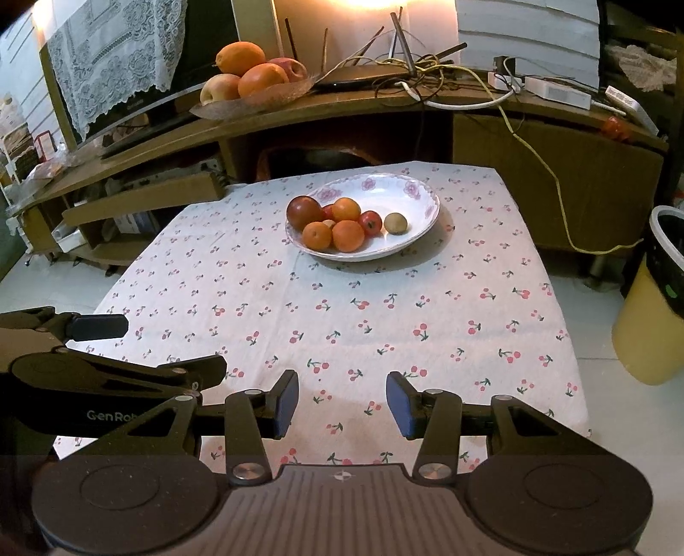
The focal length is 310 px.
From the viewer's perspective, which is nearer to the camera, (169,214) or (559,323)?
(559,323)

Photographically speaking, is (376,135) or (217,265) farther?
(376,135)

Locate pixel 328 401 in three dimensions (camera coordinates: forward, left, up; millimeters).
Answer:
(241, 12, -78)

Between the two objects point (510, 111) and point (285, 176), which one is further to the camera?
point (285, 176)

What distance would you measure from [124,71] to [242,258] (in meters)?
0.78

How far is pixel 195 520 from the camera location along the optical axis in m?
0.04

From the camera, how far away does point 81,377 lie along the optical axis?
95mm

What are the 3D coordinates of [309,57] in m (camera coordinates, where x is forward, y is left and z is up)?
(0.612, 0.084, 0.601)

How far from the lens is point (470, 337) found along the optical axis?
253 millimetres

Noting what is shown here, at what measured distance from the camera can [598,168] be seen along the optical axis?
1.258 ft

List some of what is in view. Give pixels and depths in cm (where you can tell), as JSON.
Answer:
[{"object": "dark red apple", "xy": [305, 211], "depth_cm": 35.2}, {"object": "small brown fruit", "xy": [395, 223], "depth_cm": 34.8}, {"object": "white floral plate", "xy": [417, 203], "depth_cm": 38.2}, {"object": "black liner", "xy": [658, 268]}, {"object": "cherry-print tablecloth", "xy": [342, 308], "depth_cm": 30.7}]

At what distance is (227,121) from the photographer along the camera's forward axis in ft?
1.55

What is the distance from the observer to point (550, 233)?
1.644 ft

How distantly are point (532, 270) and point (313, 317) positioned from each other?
23.1cm

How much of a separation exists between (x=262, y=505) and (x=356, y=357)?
0.22 metres

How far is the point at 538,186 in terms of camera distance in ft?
1.47

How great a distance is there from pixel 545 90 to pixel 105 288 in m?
1.37

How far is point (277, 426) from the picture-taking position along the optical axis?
3.60 inches
